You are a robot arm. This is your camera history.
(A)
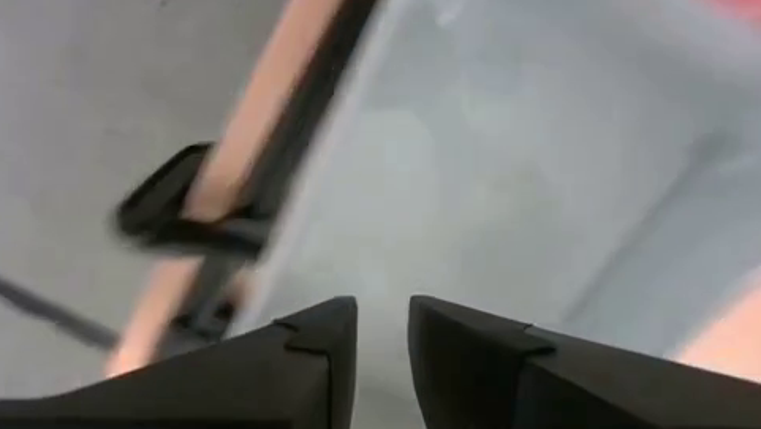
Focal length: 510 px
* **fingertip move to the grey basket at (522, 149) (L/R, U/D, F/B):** right by 7.5 centimetres, up by 1.0 centimetres and forward by 14.1 centimetres
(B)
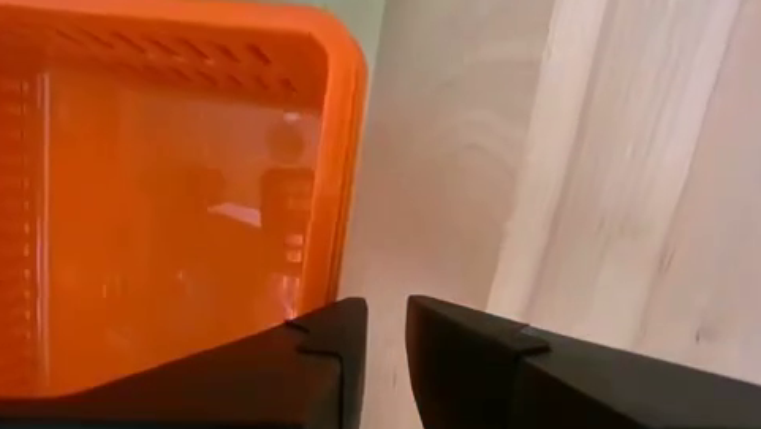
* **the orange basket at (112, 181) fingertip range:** 11.2 centimetres
